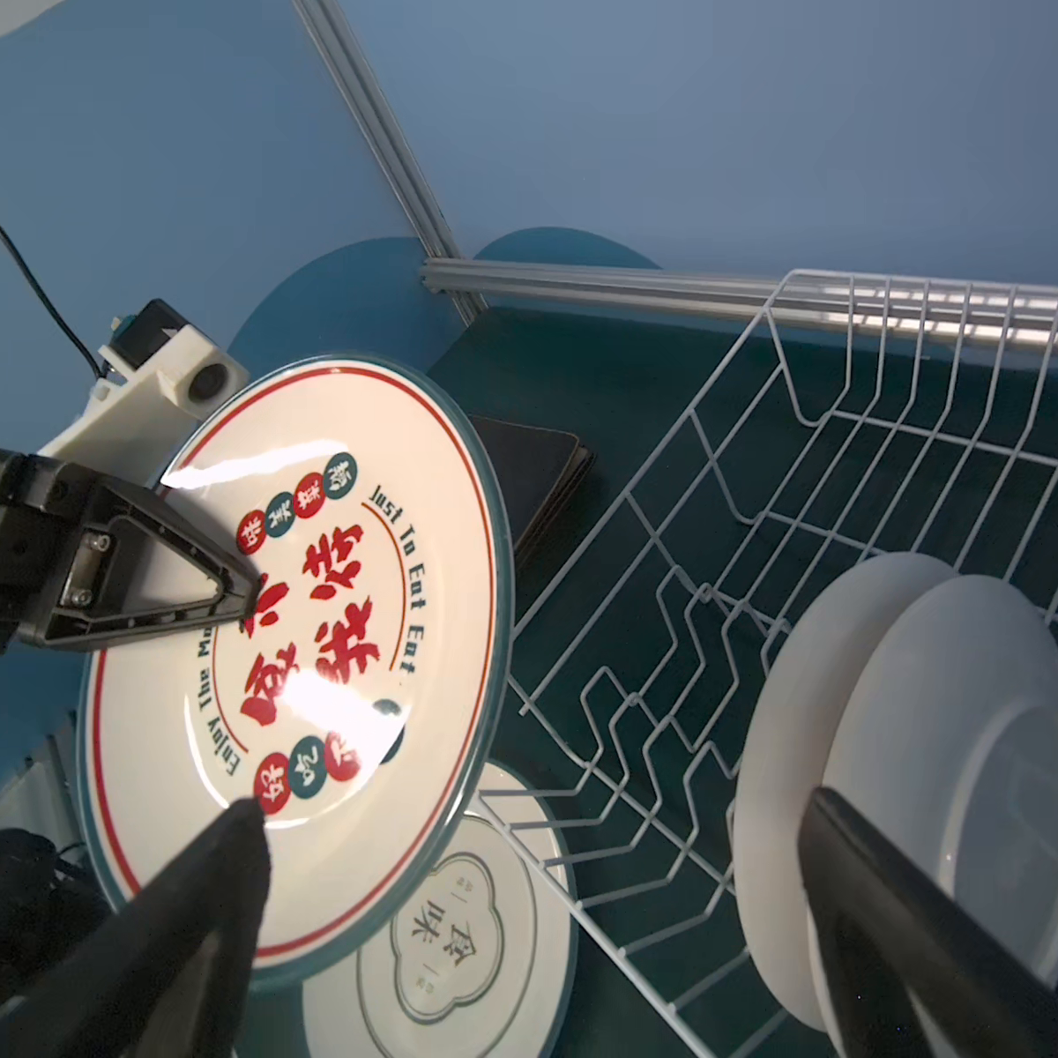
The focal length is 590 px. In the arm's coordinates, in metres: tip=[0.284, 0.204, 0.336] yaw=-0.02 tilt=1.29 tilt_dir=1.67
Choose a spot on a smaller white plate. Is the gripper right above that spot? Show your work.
Smaller white plate: pixel (459, 979)
Spot straight below the gripper: (757, 1033)
Gap right in the picture ~ -0.175 m
Gap up in the picture ~ 0.032 m
Picture right, in the arm's axes = (cos(yaw), sin(yaw)) = (cos(-0.02), sin(-0.02)) = (1.000, -0.020)
Picture up, in the arm's axes = (-sin(yaw), cos(yaw)) = (0.020, 1.000)
Move = gap right * picture right + gap up * picture up = -0.175 * (1.000, -0.020) + 0.032 * (0.020, 1.000) = (-0.174, 0.036) m
Goal = tip + move = (0.284, 0.204) + (-0.174, 0.036) = (0.110, 0.240) m
Length of the move = sqrt((-0.174)**2 + 0.036**2) = 0.178 m
Lined up (within 0.02 m)? 0.178 >= 0.02, so no
